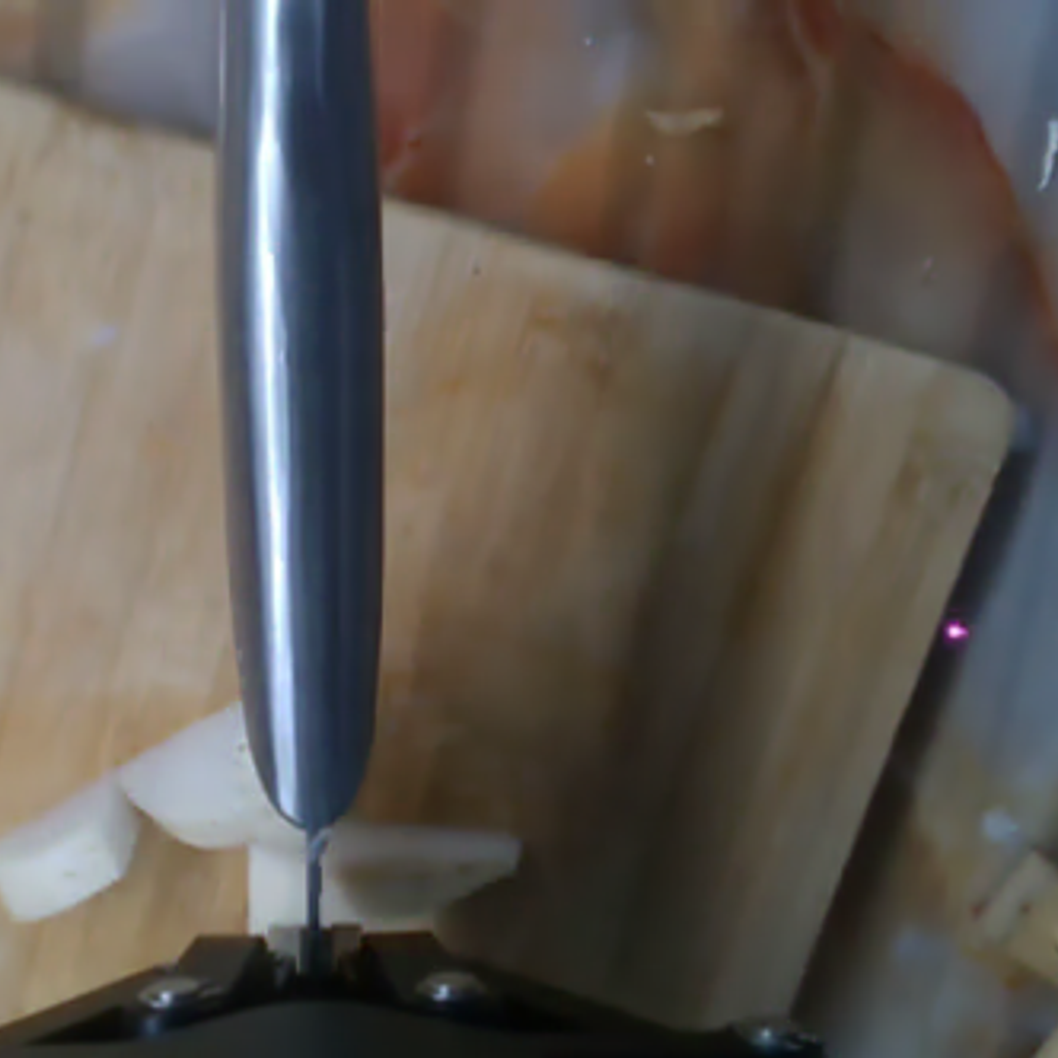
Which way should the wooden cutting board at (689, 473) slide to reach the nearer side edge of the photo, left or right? right
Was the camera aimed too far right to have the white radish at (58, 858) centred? yes
